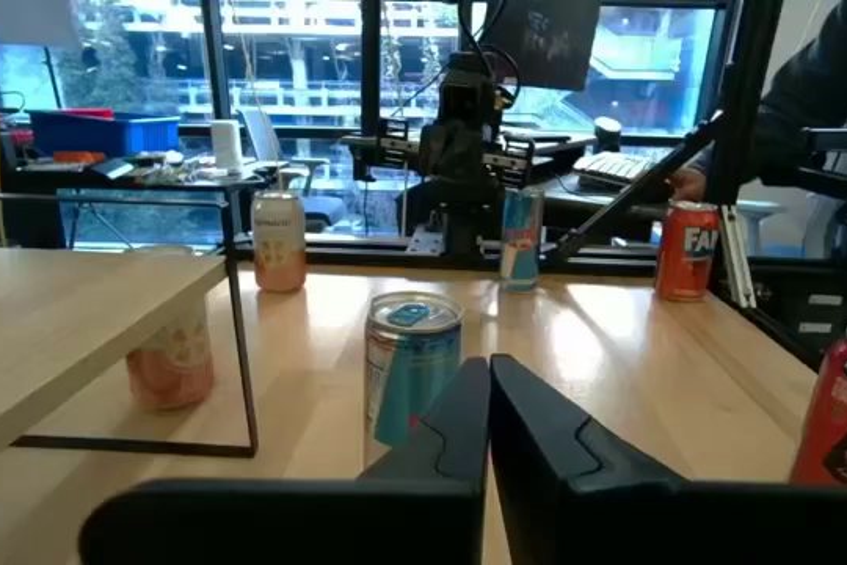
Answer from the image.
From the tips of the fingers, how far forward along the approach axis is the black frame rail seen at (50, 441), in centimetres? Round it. 20
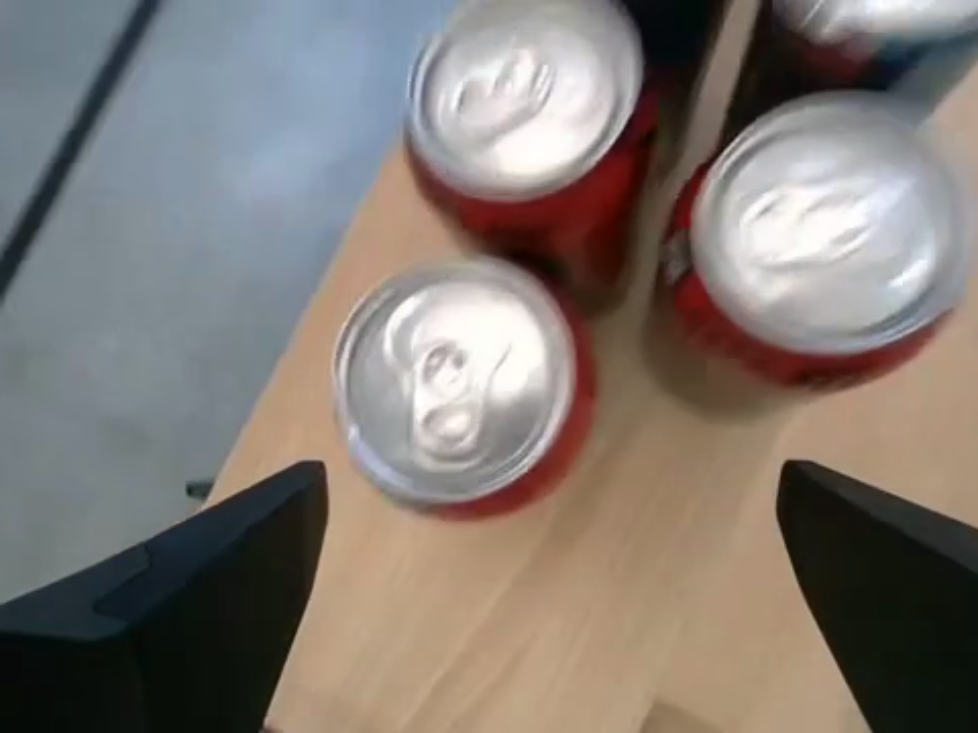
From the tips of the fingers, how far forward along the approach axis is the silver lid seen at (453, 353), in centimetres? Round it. 4
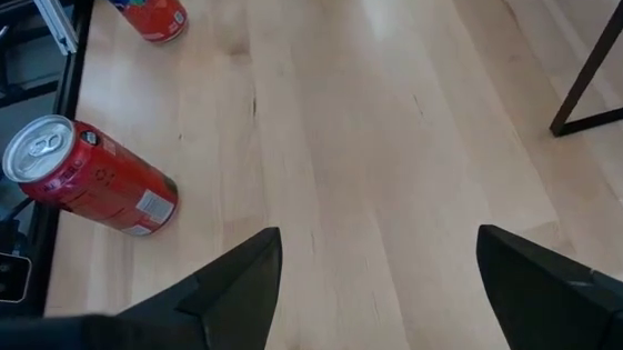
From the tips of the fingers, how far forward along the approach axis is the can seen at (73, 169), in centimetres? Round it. 14
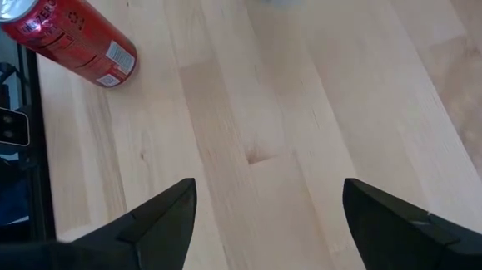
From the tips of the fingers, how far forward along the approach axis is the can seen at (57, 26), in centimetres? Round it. 14
